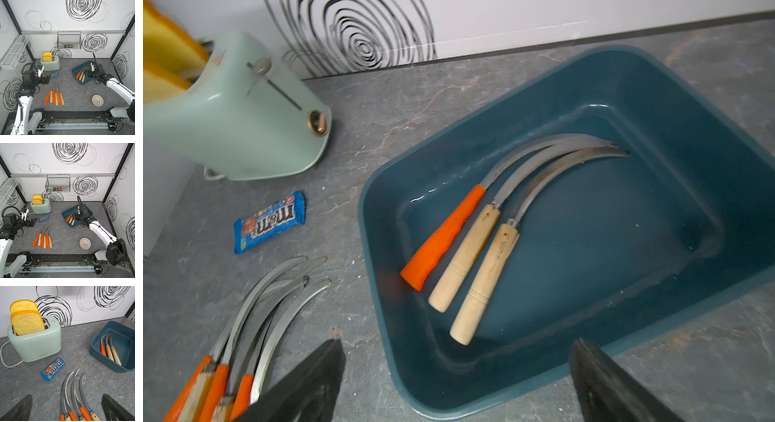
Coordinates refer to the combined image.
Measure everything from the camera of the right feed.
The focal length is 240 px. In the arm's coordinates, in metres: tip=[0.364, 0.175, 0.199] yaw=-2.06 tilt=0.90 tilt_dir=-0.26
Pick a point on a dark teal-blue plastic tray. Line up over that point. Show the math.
Dark teal-blue plastic tray: pixel (659, 94)
Where the gripper would land: (504, 337)
Gap right in the picture ≈ 0.175 m
Gap up in the picture ≈ 0.212 m
Picture right, in the arm's axes = (cos(yaw), sin(yaw)) = (cos(-2.06), sin(-2.06)) = (-0.470, -0.883)
Picture up, in the arm's axes = (-sin(yaw), cos(yaw)) = (0.883, -0.470)
Move = gap right · picture right + gap up · picture up = 0.175 · (-0.470, -0.883) + 0.212 · (0.883, -0.470) = (0.105, -0.254) m
New position = tip + move = (0.364, 0.175) + (0.105, -0.254) = (0.469, -0.079) m
Length of the move = √(0.105² + (-0.254)²) = 0.275 m
Already lined up (within 0.02 m)? 0.275 ≥ 0.02, so no
